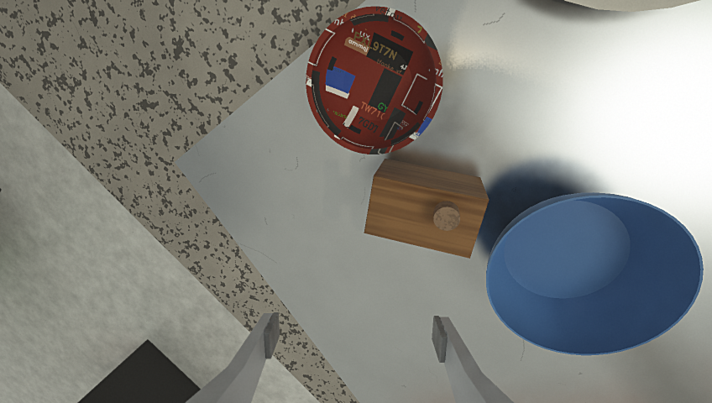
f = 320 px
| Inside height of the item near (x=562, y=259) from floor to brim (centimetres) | 3.5 |
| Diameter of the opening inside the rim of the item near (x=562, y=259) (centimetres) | 10.3 |
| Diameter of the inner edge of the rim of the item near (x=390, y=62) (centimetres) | 7.5 |
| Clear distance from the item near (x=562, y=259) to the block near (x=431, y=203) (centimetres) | 1.1 |
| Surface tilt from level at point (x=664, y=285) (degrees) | 68 |
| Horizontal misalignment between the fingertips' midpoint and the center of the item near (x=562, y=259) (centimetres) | 11.8 |
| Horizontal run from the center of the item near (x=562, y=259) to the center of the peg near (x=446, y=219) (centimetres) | 8.7 |
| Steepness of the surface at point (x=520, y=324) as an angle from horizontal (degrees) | 74 |
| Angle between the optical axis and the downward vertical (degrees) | 25 |
